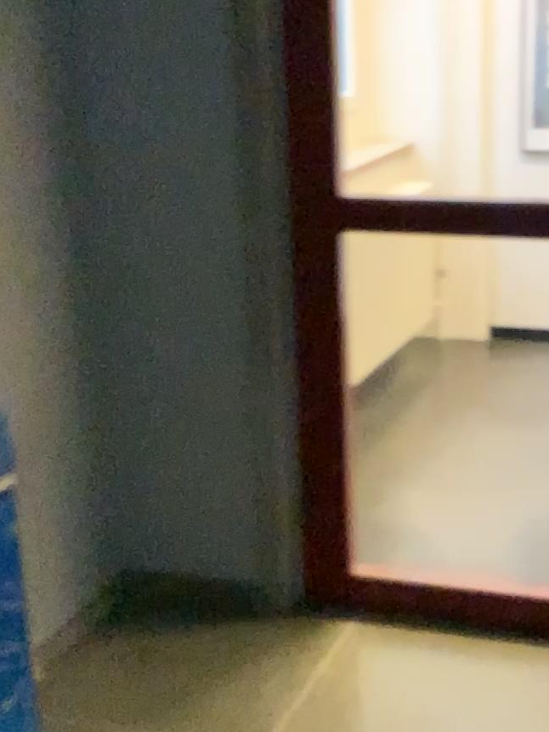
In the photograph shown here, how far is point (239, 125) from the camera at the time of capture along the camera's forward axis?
3323mm

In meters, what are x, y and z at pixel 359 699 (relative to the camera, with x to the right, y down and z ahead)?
(0.20, 0.77, 3.16)

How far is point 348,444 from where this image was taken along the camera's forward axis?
4724 mm

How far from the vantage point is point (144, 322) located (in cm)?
354

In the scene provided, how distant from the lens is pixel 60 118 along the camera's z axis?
3.29m

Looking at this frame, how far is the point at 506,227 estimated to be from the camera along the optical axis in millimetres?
3287

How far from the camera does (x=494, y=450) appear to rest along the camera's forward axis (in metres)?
4.81

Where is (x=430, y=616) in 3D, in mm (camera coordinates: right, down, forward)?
(398, 638, 3472)

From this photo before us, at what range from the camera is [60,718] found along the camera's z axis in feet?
10.3

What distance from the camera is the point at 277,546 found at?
3.56 metres

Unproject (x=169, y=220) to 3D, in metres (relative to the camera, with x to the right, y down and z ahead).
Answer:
(-0.26, -0.36, 3.45)

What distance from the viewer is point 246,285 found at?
341cm
